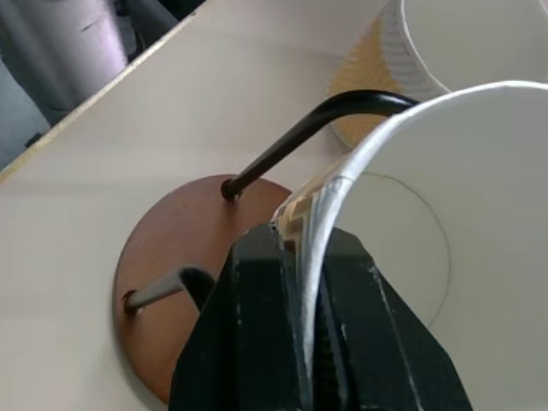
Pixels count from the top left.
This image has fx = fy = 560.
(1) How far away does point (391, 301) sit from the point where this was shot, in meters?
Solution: About 0.071m from the camera.
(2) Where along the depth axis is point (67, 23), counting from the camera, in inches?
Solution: Point (67, 23) sits about 15.7in away.
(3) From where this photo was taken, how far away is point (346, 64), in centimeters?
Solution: Roughly 24.7cm from the viewpoint.
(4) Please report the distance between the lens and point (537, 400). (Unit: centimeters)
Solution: Point (537, 400) sits about 13.0cm away.
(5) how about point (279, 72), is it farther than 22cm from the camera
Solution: Yes
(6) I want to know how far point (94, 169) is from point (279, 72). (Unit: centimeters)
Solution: 10.5cm
